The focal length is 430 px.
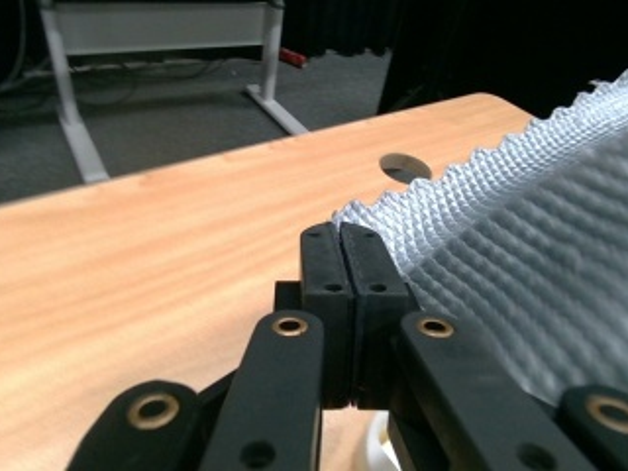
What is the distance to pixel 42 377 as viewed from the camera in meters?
0.202

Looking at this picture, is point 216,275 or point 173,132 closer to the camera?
point 216,275

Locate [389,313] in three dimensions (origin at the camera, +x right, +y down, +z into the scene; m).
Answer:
(0.014, 0.015, 0.081)

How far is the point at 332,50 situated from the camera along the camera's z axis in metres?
2.292

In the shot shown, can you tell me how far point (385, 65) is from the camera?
2.369 metres

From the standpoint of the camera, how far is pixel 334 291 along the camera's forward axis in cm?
8.4

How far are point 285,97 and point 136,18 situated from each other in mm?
722

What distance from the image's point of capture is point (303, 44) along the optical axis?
7.018 feet

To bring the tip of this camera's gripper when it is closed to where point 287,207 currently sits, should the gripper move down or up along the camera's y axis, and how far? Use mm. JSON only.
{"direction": "up", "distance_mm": 30}

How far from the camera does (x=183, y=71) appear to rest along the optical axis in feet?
6.017

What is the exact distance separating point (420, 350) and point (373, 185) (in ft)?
1.023

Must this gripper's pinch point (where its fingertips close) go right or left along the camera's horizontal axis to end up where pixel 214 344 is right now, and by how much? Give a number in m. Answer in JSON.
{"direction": "left", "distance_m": 0.059}

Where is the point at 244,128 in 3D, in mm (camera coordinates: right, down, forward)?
(-263, -402, 1592)

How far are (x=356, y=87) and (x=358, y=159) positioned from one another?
1825 mm

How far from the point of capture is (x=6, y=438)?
0.181m

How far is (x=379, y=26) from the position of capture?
2.338m

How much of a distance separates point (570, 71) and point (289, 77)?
123.2cm

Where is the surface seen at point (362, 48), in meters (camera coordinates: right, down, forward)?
(0.263, -1.039, 2.370)

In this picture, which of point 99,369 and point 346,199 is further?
point 346,199

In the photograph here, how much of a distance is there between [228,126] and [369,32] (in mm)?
1196

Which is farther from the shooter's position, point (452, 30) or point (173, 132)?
point (173, 132)

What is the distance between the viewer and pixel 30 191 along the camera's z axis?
1151 millimetres

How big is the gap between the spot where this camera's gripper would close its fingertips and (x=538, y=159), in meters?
0.124

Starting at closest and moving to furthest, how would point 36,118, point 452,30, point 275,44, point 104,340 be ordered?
1. point 104,340
2. point 452,30
3. point 36,118
4. point 275,44

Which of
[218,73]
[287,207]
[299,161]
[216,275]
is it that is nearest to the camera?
[216,275]

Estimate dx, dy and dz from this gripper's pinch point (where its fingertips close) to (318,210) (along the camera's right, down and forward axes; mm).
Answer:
(-1, -27, 218)

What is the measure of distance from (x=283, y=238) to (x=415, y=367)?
0.242 metres
